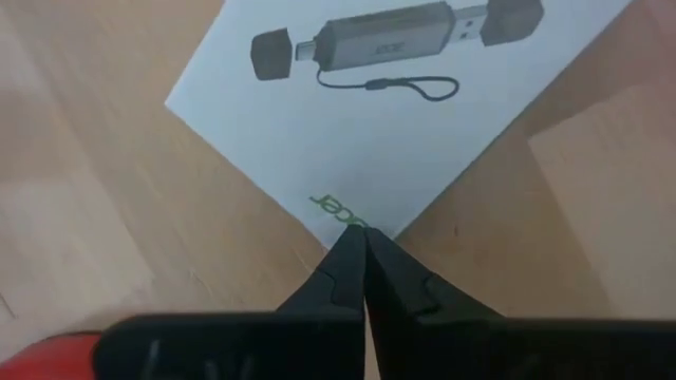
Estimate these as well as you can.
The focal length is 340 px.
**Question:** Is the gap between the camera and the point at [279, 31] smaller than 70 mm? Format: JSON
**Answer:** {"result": false}

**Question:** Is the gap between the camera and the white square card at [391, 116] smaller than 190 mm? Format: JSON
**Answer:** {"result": true}

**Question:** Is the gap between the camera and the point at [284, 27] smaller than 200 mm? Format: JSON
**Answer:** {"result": true}

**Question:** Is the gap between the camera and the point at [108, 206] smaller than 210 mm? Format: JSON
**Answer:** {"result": true}

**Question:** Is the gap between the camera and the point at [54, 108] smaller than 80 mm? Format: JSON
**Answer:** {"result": false}

